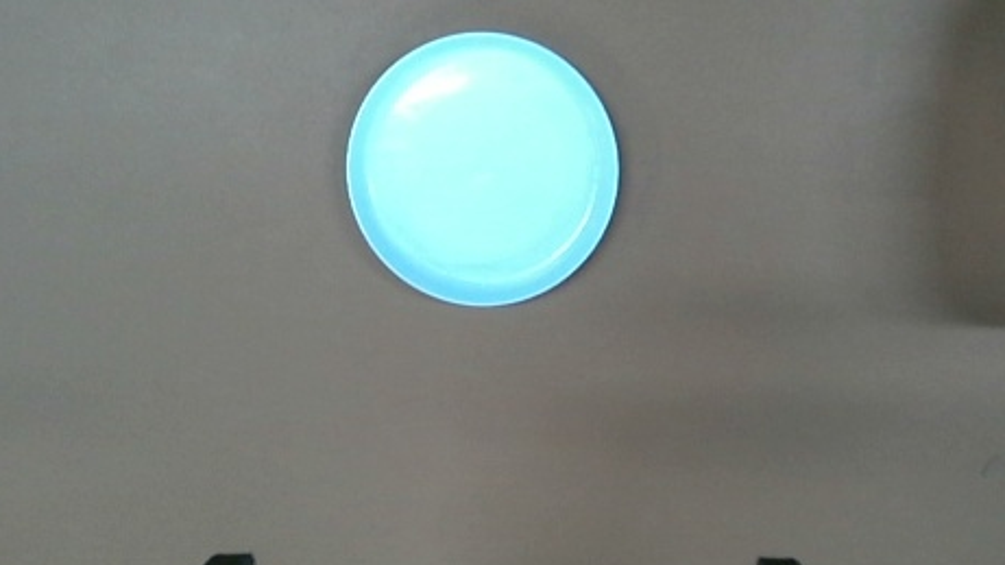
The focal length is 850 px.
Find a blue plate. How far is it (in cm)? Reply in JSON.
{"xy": [480, 147], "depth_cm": 58.9}
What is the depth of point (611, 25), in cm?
58.2
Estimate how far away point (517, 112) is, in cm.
58.6
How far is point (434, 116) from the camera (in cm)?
58.5
